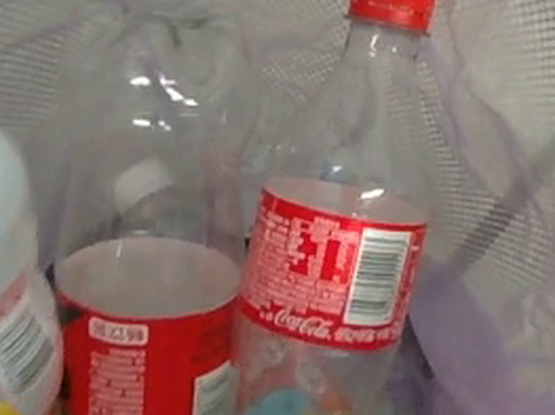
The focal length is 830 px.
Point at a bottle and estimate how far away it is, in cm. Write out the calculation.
Location: (340, 226)
Endpoints: (246, 276), (407, 313)
Size in pixels = sqrt((407 - 246)^2 + (313 - 276)^2) = 165 px
Physical size: about 5.8 cm
Depth = focal length * physical size / size in pixels = 830 * 5.8 / 165 = 29.2 cm
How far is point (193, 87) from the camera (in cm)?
32.6
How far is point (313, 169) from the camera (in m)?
0.296
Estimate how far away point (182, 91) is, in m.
0.325
